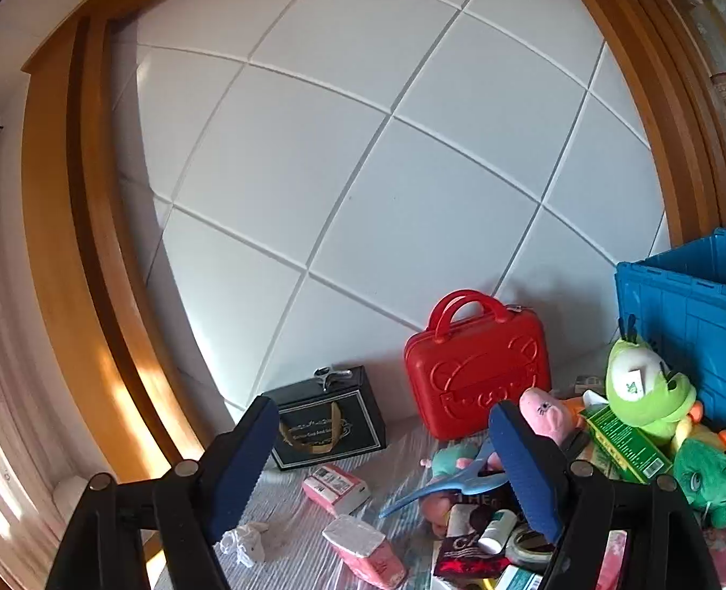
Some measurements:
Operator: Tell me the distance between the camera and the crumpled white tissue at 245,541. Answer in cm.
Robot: 46
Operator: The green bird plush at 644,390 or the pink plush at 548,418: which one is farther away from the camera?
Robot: pink plush
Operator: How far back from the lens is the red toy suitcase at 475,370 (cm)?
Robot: 59
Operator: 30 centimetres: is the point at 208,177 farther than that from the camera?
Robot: Yep.
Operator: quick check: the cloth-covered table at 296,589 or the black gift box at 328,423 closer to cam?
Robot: cloth-covered table
